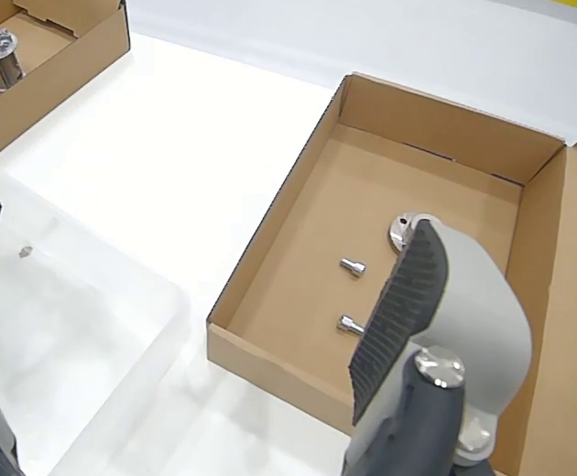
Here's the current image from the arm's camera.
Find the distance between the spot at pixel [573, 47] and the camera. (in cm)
about 136.6 centimeters
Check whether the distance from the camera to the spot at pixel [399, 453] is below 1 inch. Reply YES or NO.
NO
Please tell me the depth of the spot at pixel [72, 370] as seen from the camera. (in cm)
about 33.0 centimeters
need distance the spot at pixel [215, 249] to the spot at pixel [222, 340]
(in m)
about 0.108 meters
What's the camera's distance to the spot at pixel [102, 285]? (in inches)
about 14.3 inches
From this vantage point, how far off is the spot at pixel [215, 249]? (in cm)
about 39.5 centimeters
